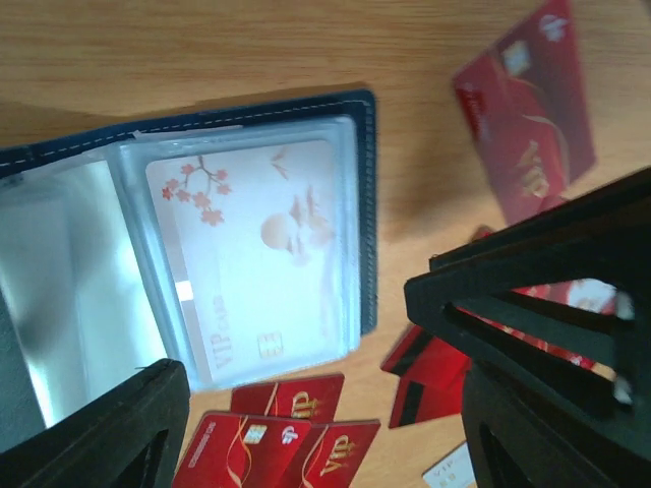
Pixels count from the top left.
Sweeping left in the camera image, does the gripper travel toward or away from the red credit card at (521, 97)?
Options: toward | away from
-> away from
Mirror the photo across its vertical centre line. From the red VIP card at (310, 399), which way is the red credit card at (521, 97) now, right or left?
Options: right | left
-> left
